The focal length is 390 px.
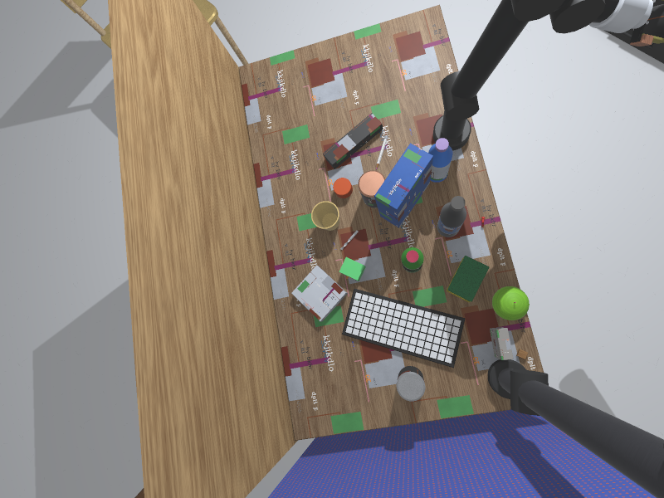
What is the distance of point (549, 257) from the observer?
168.0 cm

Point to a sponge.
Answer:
(467, 279)

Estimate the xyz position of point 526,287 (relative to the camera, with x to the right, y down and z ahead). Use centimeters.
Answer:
(83.6, 16.6, 167.7)

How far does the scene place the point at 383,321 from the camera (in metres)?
1.05

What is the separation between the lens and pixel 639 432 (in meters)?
0.42

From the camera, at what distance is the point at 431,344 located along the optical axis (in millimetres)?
1011

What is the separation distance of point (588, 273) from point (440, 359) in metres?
1.04

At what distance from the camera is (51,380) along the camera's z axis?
80.80 inches

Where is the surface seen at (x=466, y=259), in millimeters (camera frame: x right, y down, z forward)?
(346, 27, 1006)

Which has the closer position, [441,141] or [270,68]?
[441,141]

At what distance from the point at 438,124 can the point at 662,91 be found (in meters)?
1.35

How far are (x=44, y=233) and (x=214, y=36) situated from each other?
5.808 feet

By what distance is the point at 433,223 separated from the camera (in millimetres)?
1079

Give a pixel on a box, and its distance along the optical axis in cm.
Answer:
(353,140), 112.8 cm

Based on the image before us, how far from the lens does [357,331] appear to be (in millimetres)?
1053

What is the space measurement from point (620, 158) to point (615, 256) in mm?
429

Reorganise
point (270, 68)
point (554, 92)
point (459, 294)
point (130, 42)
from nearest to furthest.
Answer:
point (130, 42) → point (459, 294) → point (270, 68) → point (554, 92)

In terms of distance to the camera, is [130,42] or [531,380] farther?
[531,380]

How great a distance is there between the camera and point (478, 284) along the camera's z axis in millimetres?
990

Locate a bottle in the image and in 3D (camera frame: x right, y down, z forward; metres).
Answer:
(451, 217), at (0.278, -0.074, 0.903)
